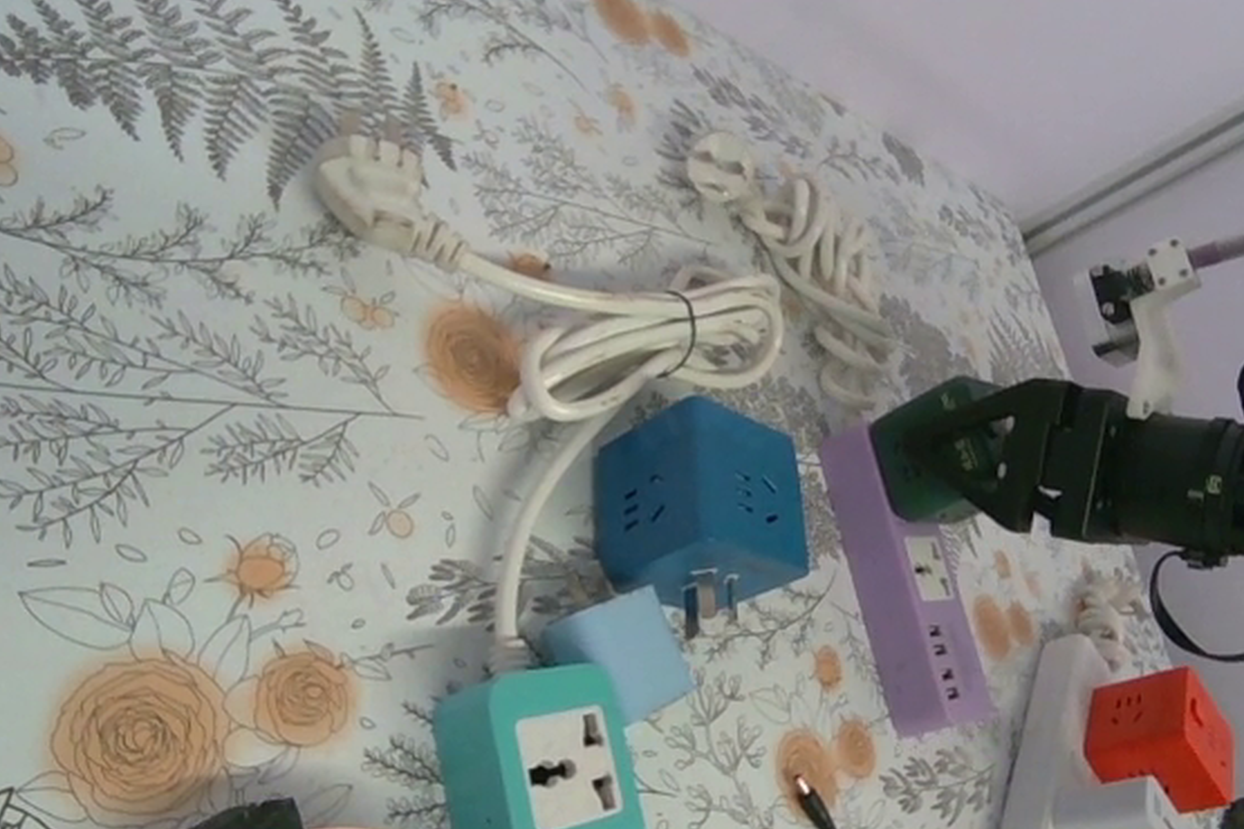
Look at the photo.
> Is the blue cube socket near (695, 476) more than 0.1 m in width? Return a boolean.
False
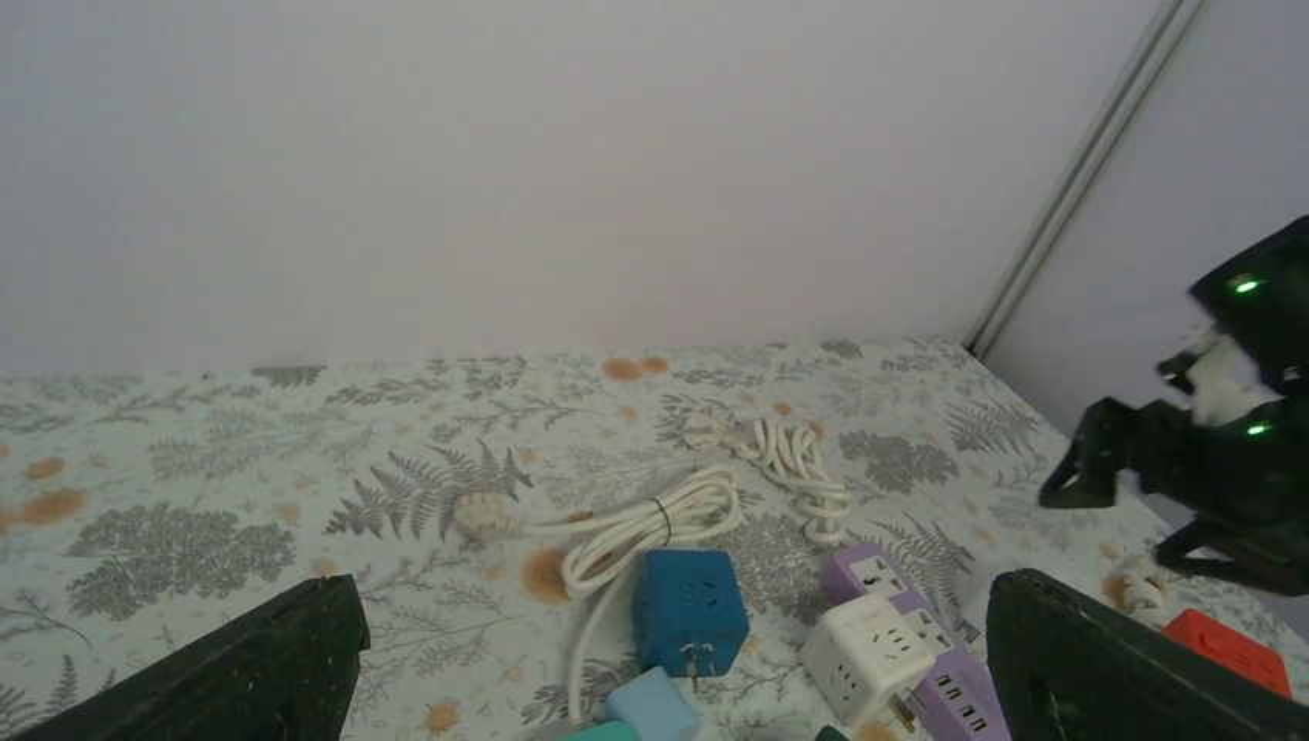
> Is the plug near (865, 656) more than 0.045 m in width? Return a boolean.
True
